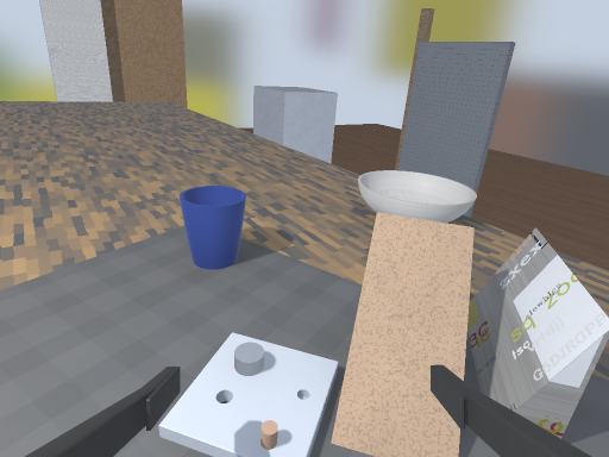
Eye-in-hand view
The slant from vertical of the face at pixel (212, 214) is 5°.
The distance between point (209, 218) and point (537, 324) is 241mm.
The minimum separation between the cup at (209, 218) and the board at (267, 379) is 97mm.
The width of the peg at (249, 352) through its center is 17mm.
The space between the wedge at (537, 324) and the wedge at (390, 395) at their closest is 18mm.
